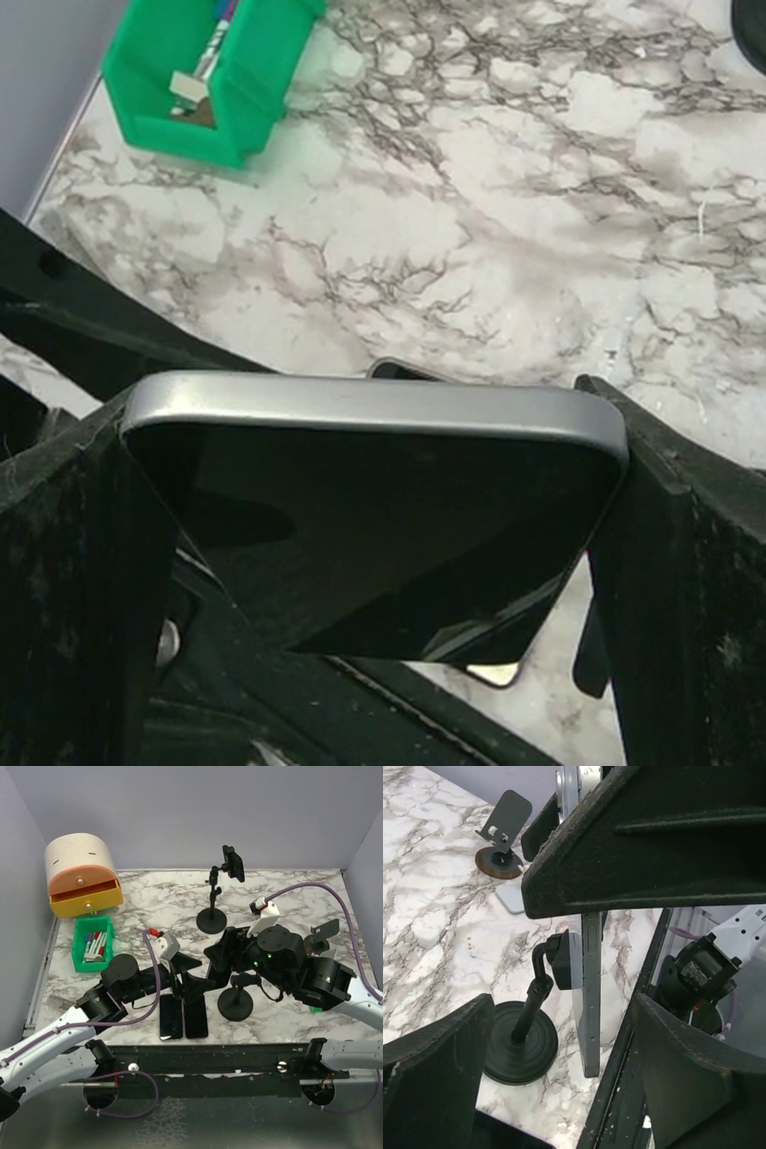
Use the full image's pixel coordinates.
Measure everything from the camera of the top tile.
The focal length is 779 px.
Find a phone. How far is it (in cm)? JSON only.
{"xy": [367, 517], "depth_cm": 11.8}
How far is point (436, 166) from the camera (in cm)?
52.7
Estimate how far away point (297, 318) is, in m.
0.54
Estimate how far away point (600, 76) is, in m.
0.50
